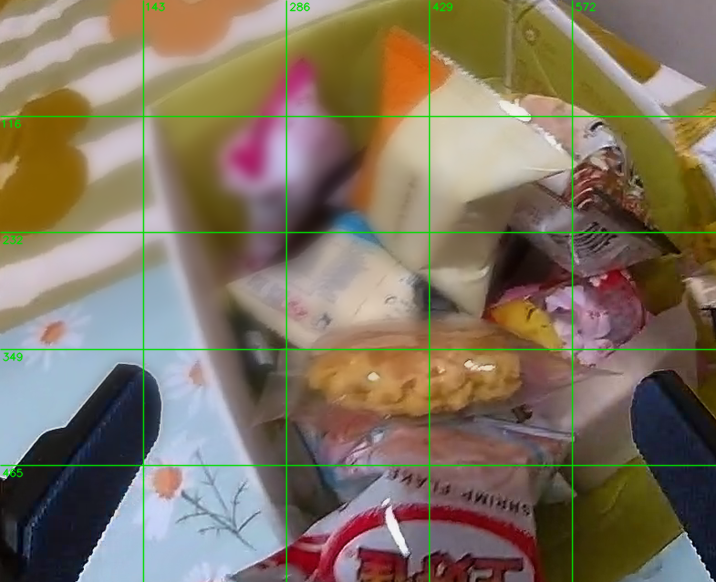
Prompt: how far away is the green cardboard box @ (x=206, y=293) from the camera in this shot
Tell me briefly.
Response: Roughly 26.2 cm from the viewpoint.

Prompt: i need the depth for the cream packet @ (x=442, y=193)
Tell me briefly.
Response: Around 22.8 cm.

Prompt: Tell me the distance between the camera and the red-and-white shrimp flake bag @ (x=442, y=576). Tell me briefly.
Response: Depth: 15.0 cm.

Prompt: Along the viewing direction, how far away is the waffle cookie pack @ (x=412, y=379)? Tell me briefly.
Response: It's 20.0 cm away.

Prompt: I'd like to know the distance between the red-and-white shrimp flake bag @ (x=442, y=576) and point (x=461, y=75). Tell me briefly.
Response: That's roughly 19.3 cm.

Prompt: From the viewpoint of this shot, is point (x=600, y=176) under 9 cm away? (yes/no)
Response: no

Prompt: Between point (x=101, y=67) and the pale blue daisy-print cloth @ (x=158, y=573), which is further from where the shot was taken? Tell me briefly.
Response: My answer is point (x=101, y=67).

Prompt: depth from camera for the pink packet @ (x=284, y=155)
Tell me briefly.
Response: The camera is 30.6 cm from the pink packet @ (x=284, y=155).

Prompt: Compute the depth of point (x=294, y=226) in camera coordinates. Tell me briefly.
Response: I'd say 33.9 cm.

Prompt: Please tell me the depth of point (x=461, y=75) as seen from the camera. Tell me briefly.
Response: The depth is 22.4 cm.

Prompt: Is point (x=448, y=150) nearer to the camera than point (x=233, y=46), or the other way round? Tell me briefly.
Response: Point (x=448, y=150) is closer to the camera.

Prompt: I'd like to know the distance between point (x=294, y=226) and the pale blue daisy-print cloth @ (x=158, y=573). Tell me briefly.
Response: About 23.4 cm, straight-line.

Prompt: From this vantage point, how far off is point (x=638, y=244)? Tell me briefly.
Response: About 25.9 cm from the camera.

